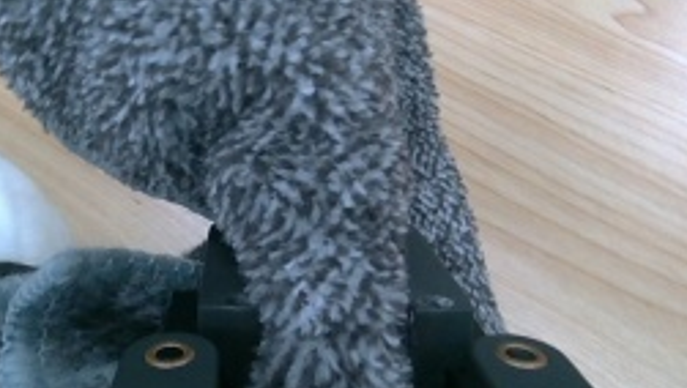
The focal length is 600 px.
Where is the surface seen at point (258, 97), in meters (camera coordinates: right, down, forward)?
(-0.012, -0.013, 0.080)

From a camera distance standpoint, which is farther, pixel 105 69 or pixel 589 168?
pixel 589 168

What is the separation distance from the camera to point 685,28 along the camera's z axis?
10.34 inches

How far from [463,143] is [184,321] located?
0.585 feet

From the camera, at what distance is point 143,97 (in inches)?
3.14

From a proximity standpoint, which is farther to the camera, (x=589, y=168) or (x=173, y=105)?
(x=589, y=168)

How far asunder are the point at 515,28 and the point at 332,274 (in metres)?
0.220

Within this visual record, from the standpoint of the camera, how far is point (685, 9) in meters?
0.267

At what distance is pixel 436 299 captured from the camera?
8.1 centimetres

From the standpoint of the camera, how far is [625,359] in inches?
8.02

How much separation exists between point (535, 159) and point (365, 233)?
0.175 m

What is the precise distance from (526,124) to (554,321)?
0.079m

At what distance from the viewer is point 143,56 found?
80 mm

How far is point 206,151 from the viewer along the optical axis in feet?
0.272

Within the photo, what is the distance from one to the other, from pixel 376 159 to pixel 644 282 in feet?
0.556

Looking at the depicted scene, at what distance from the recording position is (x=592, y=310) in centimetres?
21.1

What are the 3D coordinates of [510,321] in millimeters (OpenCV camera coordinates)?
(56, 44, 210)

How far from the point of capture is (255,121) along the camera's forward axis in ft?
0.263

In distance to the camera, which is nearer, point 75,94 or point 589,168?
point 75,94

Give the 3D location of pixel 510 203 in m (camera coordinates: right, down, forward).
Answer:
(0.061, 0.004, 0.230)

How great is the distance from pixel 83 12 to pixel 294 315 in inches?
2.02
